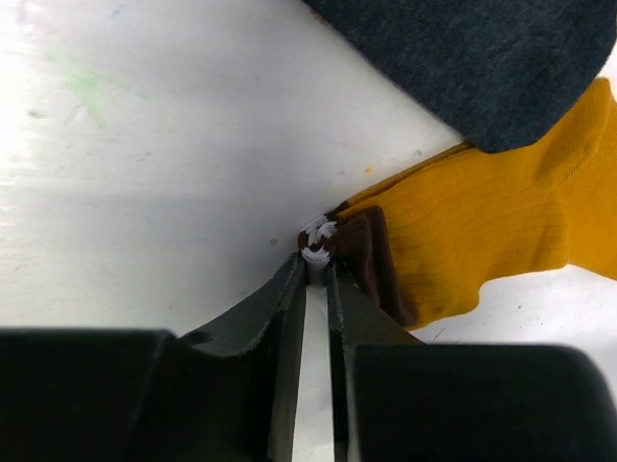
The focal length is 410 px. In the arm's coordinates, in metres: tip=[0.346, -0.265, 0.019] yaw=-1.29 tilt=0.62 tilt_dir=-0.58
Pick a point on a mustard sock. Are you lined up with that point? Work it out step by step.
Mustard sock: at (579, 197)
Spot straight below the gripper: (316, 263)
Offset right in the image: about 0.151 m
Offset up in the image: about -0.005 m (measured in the arm's xy plane; from this camera angle, the point appears above the landing spot)
Image right, in the arm's axes = (cos(yaw), sin(yaw)) = (cos(-1.29), sin(-1.29)) = (0.277, -0.961)
Image up, in the arm's axes = (-sin(yaw), cos(yaw)) = (0.961, 0.277)
Move = offset right * image right + offset up * image up = 0.151 * (0.277, -0.961) + (-0.005) * (0.961, 0.277) = (0.037, -0.146) m
Target = tip + move = (0.346, -0.265) + (0.037, -0.146) = (0.383, -0.411) m
Length of the move = sqrt(0.037^2 + (-0.146)^2) = 0.151 m
Lined up (within 0.02 m)? 0.151 >= 0.02, so no
